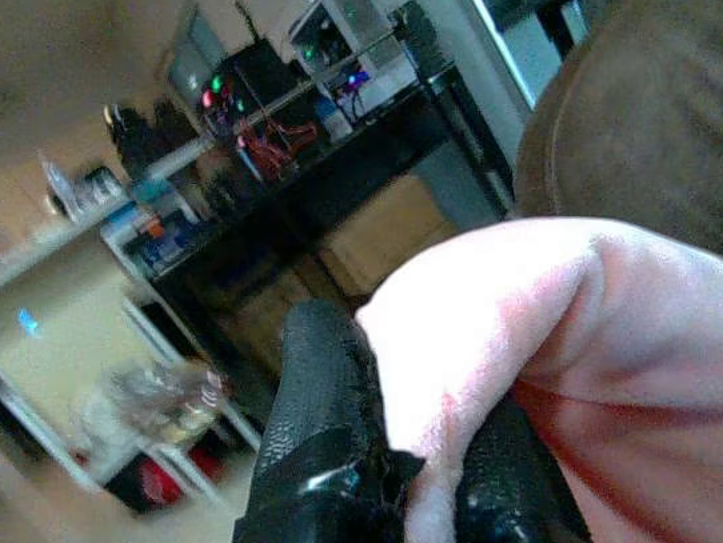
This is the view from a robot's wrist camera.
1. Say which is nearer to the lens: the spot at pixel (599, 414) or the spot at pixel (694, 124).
The spot at pixel (599, 414)
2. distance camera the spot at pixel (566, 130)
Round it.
59 centimetres
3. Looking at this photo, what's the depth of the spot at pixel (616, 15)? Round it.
60 centimetres
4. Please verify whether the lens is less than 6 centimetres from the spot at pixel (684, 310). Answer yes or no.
No
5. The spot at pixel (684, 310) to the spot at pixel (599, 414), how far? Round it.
2 centimetres
